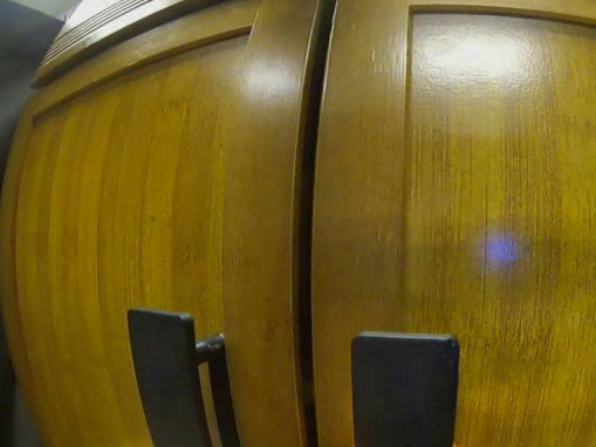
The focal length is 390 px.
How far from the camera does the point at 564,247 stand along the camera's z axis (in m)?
0.129

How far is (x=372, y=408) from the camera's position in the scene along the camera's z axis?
0.097 metres

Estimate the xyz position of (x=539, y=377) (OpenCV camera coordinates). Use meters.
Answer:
(0.100, 0.072, 0.121)

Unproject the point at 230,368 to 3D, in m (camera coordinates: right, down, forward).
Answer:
(-0.032, 0.069, 0.151)

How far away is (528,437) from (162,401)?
0.163 meters

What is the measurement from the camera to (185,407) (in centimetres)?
12.8

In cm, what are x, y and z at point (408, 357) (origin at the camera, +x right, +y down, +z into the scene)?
(3.0, 4.3, 9.6)

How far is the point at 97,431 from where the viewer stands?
25.0 centimetres

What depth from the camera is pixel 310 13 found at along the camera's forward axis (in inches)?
5.73

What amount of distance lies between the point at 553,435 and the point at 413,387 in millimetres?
95

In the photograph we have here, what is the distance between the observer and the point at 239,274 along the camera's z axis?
0.149m

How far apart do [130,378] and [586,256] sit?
0.284 meters

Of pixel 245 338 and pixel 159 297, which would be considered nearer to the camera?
pixel 245 338

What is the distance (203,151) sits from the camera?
20.9cm

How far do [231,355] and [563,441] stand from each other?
15.9cm

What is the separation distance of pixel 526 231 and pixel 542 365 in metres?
0.068

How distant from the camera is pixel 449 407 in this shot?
0.291 ft

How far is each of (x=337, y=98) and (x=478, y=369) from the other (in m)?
0.140

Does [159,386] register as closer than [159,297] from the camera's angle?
Yes

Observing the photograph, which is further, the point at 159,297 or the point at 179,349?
the point at 159,297

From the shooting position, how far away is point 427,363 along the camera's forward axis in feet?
0.308
